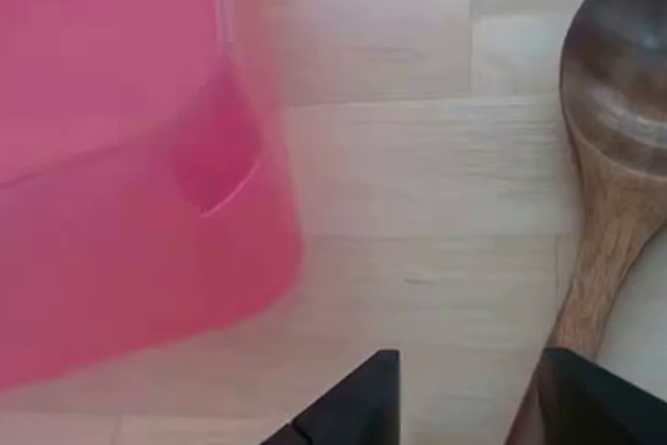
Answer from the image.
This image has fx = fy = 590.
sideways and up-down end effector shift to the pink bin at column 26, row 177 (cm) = 12.3 left / 2.1 up
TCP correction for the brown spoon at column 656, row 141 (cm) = 4.4 right / 3.7 up
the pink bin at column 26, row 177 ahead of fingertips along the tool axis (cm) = 7.3
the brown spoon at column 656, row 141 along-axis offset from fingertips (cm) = 3.7
